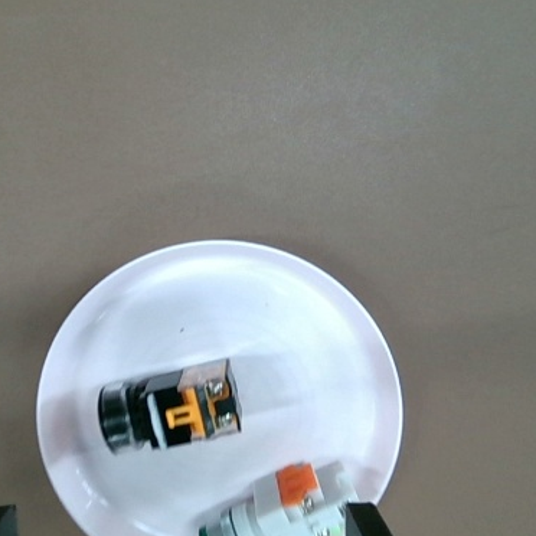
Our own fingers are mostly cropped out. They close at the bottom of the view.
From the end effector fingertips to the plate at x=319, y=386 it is 145 mm.
